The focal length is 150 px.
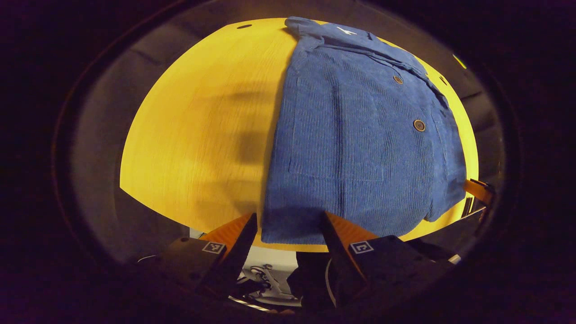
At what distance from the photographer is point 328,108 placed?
0.156m

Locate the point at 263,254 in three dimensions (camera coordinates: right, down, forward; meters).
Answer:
(-0.183, 0.746, 0.866)

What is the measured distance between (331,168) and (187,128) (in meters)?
0.207

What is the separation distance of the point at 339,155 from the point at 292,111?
0.078m

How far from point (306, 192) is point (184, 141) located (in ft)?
0.614

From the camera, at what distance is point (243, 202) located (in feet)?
0.510

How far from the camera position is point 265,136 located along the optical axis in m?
0.161

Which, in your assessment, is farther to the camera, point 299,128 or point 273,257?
point 273,257

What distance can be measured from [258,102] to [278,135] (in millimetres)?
61

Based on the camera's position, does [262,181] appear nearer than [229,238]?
No

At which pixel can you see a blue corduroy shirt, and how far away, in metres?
(360, 144), 0.147 metres

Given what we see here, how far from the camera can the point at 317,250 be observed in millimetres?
140

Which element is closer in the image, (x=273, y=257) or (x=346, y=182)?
(x=346, y=182)

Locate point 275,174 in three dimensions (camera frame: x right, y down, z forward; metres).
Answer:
(-0.012, 0.011, 0.144)

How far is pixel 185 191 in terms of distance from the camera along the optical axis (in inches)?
6.38

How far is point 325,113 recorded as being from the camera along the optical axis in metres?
0.156

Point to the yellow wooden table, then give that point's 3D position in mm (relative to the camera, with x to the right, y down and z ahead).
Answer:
[193,135], at (-133, -48, 169)

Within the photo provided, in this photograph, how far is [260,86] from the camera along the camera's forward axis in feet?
0.553

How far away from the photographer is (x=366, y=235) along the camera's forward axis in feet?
0.278
